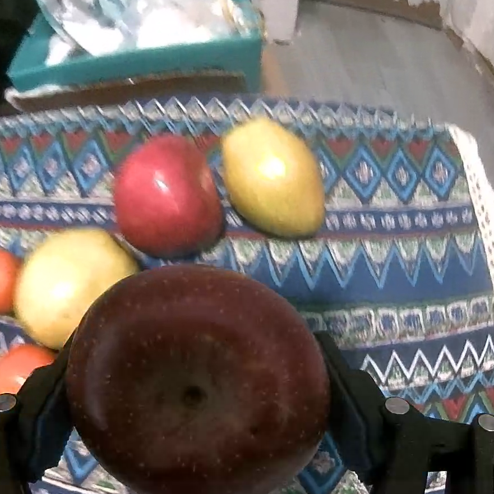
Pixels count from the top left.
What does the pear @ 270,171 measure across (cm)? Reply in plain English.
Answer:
Probably around 5.9 cm.
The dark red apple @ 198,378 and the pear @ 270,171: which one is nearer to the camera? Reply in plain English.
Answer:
Should be the dark red apple.
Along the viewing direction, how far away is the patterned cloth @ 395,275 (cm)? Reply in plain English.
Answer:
Maybe 20.9 cm.
